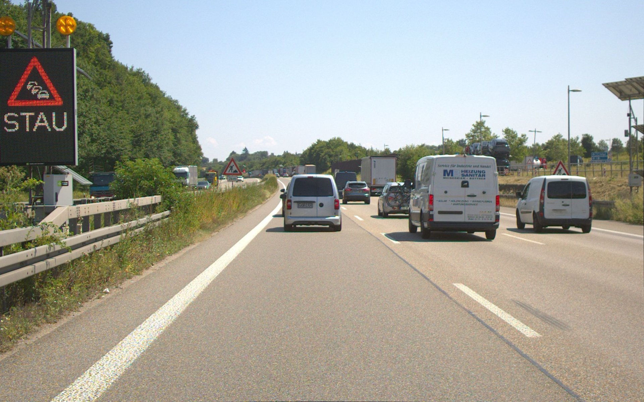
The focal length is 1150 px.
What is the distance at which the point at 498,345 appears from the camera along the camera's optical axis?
11.2 meters

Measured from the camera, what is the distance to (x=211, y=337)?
11.6 meters

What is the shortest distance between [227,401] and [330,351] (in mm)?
2577

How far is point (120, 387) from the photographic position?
877 centimetres

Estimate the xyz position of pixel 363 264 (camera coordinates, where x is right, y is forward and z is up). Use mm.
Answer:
(826, 21926, -1288)

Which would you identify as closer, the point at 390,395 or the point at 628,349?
the point at 390,395

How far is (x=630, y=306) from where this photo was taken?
14.9 metres

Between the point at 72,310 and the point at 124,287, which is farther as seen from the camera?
the point at 124,287

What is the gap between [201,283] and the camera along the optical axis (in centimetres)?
1778

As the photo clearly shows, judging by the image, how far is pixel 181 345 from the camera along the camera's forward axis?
1096 cm

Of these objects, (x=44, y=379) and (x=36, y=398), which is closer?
(x=36, y=398)

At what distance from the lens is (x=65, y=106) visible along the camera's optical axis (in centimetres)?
2022

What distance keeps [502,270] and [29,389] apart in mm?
13425

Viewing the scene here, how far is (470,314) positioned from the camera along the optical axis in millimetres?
13767

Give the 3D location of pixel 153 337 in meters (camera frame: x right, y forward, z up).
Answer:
(-1.68, 11.61, -1.41)

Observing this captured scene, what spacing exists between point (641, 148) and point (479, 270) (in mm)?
37136

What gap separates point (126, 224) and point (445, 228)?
9.41 metres

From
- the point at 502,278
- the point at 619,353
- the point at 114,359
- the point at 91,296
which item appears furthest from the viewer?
the point at 502,278

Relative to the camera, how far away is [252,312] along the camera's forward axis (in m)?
14.0

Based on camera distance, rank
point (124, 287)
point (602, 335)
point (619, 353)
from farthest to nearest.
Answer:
1. point (124, 287)
2. point (602, 335)
3. point (619, 353)

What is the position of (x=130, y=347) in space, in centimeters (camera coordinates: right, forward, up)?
(-178, 1083, -141)

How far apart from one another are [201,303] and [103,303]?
4.09 feet

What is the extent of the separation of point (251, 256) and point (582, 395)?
16.1 metres
